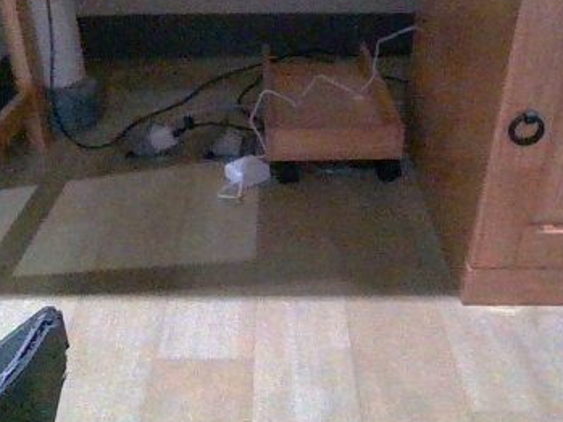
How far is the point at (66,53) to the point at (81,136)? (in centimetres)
18.0 cm

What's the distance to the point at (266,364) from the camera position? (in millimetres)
832 mm

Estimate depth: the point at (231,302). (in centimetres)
93.2 cm

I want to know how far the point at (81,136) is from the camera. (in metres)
1.387 m

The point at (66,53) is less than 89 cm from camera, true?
nope

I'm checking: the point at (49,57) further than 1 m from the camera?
yep

